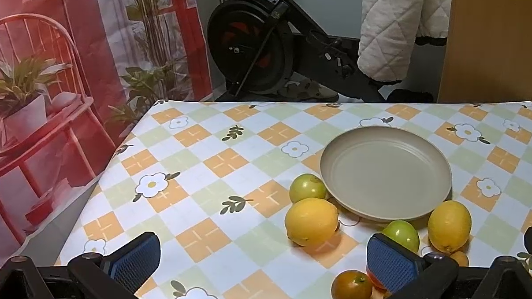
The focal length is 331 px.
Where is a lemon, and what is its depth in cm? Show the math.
Pixel: (310, 221)
Opposite edges: (284, 221), (338, 221)
Apparent span = 338 - 284 = 54 px
True span ≈ 6.3 cm
Depth = focal length · true span / apparent span = 331 · 6.3 / 54 = 38.6 cm
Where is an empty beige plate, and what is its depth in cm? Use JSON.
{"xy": [386, 169], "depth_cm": 47.3}
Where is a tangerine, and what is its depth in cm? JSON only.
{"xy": [352, 290], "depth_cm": 30.1}
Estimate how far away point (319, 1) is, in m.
1.408
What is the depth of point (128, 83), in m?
1.017
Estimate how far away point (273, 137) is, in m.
0.576
